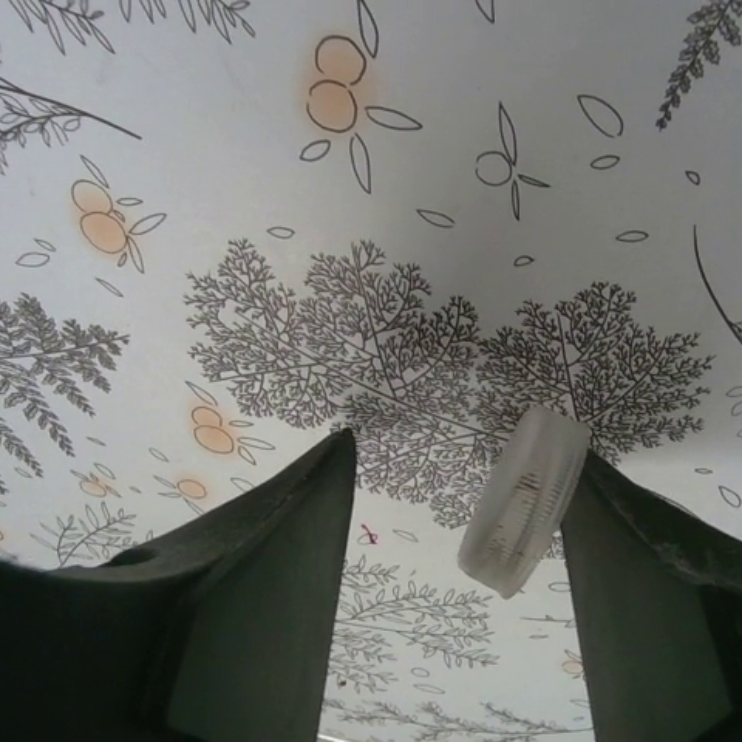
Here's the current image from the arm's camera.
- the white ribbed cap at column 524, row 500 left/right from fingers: 1.5 cm to the right
